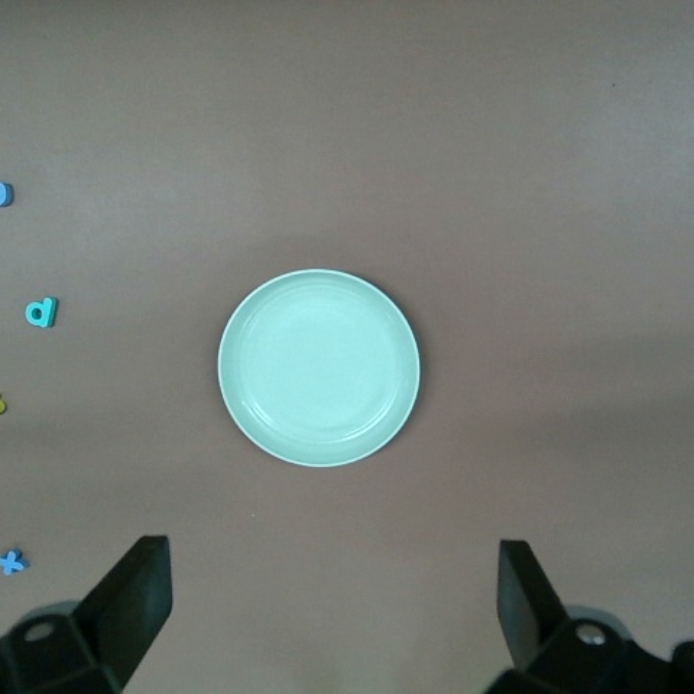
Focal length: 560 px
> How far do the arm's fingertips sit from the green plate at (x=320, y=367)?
16.1 inches
